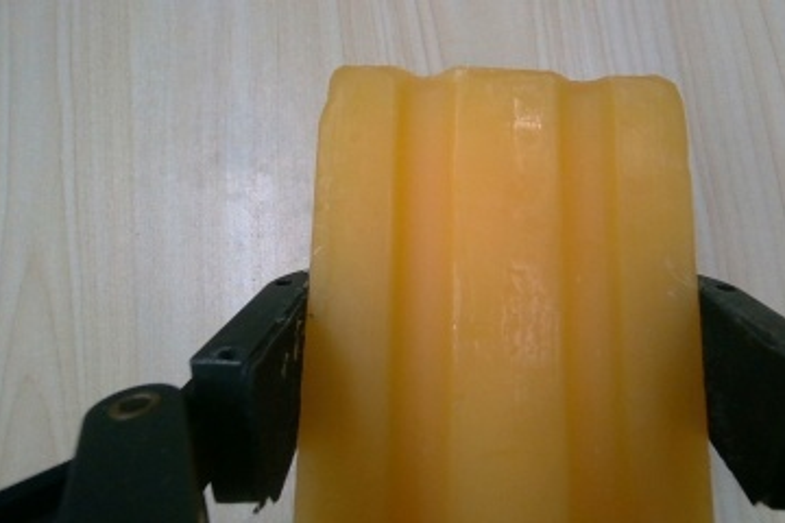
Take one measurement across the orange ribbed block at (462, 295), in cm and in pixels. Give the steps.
True size ≈ 6.6 cm
Edge pixels: (310, 295), (696, 295)
Size in the image = 696 - 310 = 386 px
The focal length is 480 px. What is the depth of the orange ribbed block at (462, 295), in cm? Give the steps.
Distance = focal length * true size / size in the image = 480 * 6.6 / 386 = 8.2 cm
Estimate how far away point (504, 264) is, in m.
0.079
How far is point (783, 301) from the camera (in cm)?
17.2
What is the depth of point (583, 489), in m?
0.075
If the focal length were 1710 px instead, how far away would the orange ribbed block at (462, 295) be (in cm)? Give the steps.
Distance = focal length * true size / size in the image = 1710 * 6.6 / 386 = 29.2 cm
